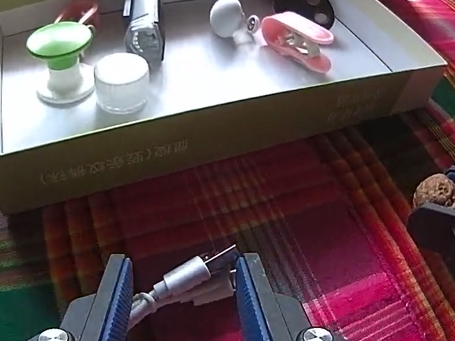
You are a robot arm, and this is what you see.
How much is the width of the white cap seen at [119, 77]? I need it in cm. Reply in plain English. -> That'd be about 2.5 centimeters.
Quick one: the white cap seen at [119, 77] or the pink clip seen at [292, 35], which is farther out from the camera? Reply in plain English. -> I'd go with the pink clip.
